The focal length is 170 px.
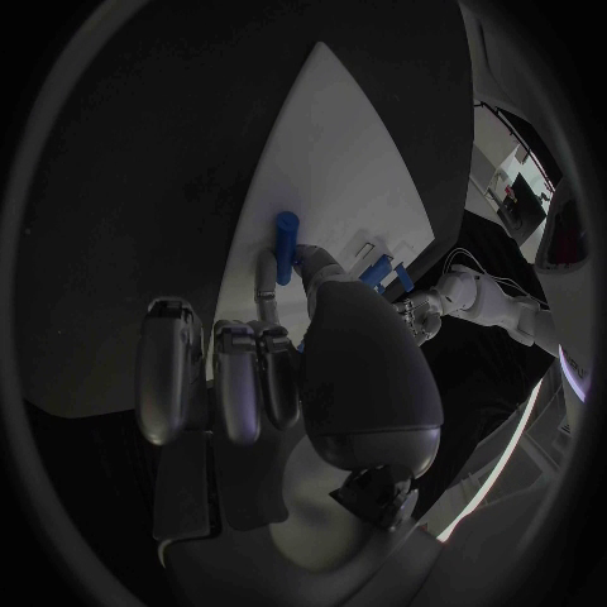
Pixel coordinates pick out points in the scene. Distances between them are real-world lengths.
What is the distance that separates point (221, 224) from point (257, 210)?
21 mm

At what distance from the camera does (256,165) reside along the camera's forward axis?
73mm

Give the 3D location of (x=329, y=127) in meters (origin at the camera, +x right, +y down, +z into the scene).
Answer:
(0.015, -0.071, 0.068)

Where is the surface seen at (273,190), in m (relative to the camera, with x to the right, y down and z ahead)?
(-0.014, -0.049, 0.084)

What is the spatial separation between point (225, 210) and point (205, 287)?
5.6 cm

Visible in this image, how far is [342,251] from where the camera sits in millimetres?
164

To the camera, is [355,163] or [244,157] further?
[355,163]

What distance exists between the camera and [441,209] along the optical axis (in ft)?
0.681

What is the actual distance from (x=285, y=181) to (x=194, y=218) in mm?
51

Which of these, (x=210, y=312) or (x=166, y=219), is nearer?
(x=166, y=219)

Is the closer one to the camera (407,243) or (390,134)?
(390,134)

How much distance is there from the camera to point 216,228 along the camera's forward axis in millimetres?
88

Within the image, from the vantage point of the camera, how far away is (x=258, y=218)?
0.094 meters

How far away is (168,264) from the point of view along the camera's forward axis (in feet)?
0.285

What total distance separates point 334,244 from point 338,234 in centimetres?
1.1

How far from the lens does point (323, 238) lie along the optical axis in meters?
0.135

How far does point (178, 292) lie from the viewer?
0.350ft

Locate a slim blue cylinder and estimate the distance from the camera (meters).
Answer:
(287, 239), 0.101 meters
